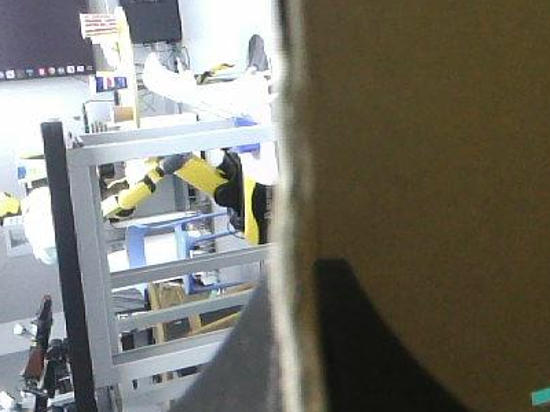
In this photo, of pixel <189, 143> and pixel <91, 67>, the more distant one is pixel <91, 67>.
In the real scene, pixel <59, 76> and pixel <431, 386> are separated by 4.36 m, point to point.
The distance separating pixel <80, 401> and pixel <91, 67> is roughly 2.94 m.
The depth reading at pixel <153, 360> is 1.73 m.
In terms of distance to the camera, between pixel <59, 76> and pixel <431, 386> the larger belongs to pixel <59, 76>.
